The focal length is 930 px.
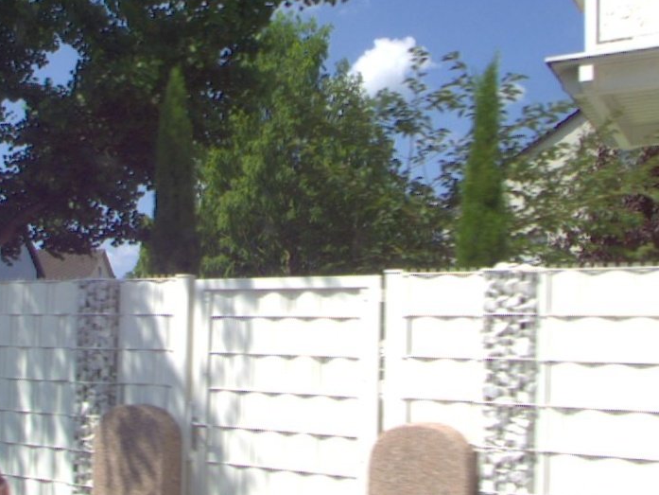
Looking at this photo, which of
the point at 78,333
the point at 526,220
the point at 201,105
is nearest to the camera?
the point at 78,333

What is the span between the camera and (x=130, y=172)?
347 inches

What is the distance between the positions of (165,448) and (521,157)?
132 inches

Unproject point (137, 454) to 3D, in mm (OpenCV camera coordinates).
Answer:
(-1085, 1127, 5115)

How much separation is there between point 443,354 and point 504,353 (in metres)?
0.34

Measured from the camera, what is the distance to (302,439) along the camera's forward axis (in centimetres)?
499

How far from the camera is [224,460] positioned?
517 cm

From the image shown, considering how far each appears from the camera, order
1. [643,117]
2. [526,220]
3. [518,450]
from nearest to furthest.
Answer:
[518,450]
[526,220]
[643,117]

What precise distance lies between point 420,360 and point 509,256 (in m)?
0.71

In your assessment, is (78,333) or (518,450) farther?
(78,333)

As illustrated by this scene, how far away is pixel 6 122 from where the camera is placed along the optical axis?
1253 cm

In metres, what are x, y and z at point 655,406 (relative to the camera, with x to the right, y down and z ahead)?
(1.40, 0.67, 4.26)

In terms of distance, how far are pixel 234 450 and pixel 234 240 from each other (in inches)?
1145

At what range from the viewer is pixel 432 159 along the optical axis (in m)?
6.98

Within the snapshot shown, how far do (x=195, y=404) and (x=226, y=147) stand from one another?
365cm

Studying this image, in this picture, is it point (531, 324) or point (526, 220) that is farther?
point (526, 220)

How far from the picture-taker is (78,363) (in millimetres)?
5532

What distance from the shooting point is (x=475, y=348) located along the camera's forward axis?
4677 millimetres

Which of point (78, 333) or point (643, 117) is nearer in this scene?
point (78, 333)

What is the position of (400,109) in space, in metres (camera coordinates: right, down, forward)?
(0.46, -0.90, 6.61)

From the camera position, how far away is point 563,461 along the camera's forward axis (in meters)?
4.34

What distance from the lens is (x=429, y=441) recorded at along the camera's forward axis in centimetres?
447

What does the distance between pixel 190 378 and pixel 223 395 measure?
0.24 meters
